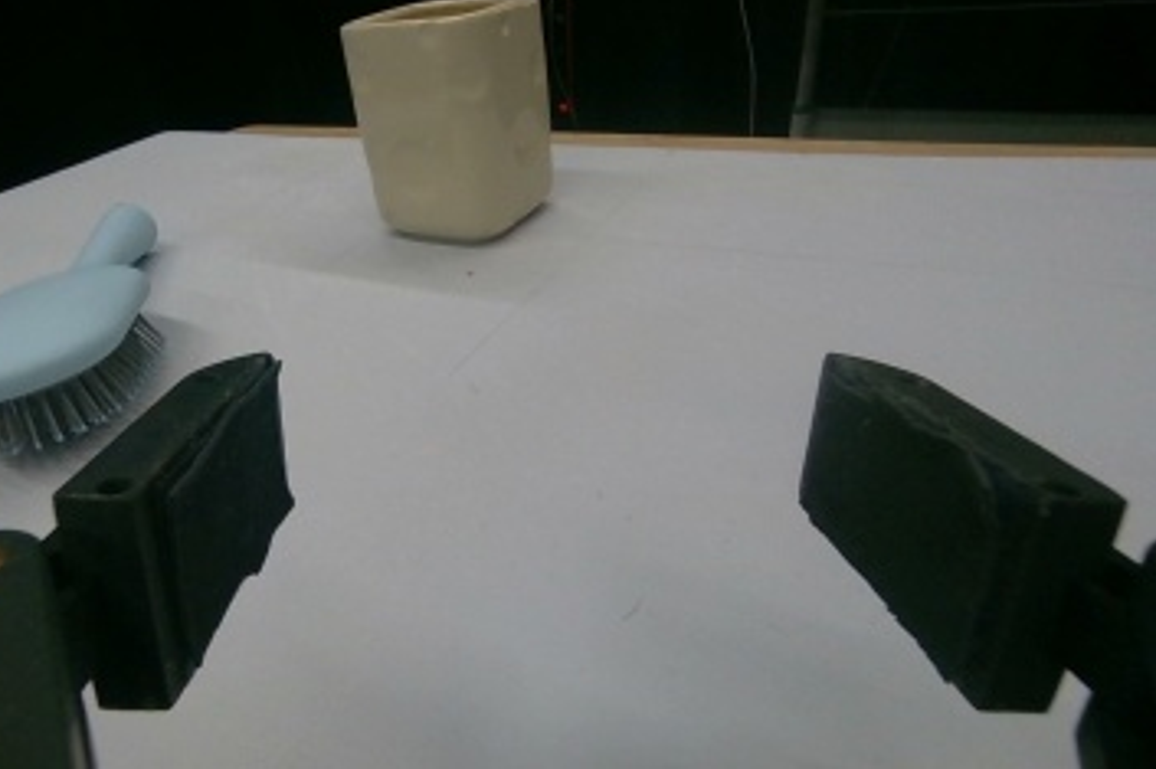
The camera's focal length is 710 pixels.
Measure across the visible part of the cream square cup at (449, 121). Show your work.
Real size: about 9.4 cm
Edges: (362, 131), (547, 110)
Size in pixels = sqrt((547 - 362)^2 + (131 - 110)^2) = 186 px
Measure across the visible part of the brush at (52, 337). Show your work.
Real size: about 6.2 cm
Edges: (17, 290), (110, 416)
Size in pixels = sqrt((110 - 17)^2 + (416 - 290)^2) = 157 px
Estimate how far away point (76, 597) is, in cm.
6.7
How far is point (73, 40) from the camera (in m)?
1.126
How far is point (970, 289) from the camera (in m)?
0.273
